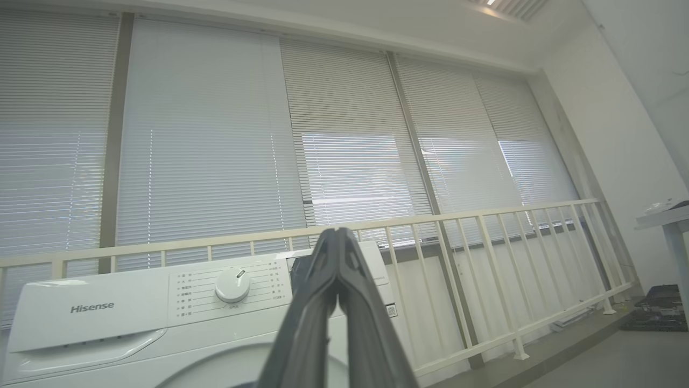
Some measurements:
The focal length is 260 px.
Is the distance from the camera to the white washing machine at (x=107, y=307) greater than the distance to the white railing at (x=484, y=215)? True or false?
False.
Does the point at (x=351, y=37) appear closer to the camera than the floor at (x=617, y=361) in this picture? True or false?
False.
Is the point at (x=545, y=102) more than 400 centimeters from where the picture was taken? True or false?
False.
